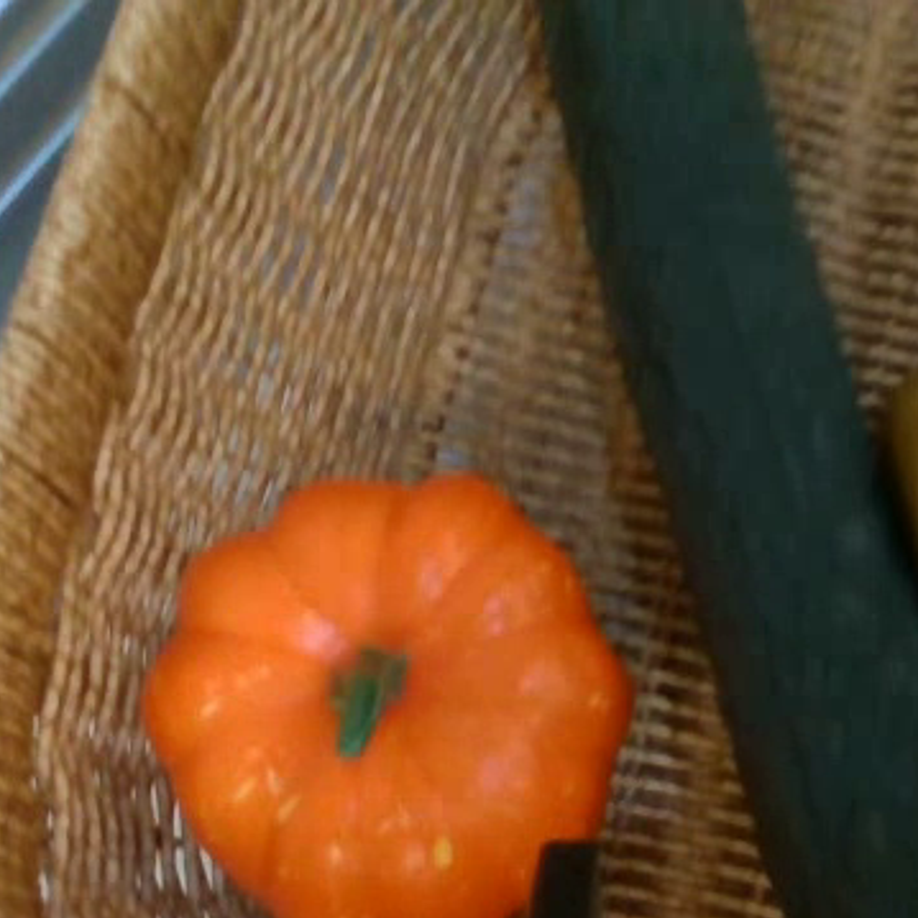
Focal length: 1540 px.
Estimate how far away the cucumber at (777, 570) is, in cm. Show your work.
True size ≈ 3.2 cm
Edges: (697, 594), (891, 537)
Size in pixels = √((891 − 697)² + (594 − 537)²) = 202 px
Distance = focal length × true size / size in pixels = 1540 × 3.2 / 202 = 24.4 cm
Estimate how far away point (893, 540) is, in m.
0.24
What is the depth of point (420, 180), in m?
0.31
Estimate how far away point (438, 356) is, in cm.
31.1
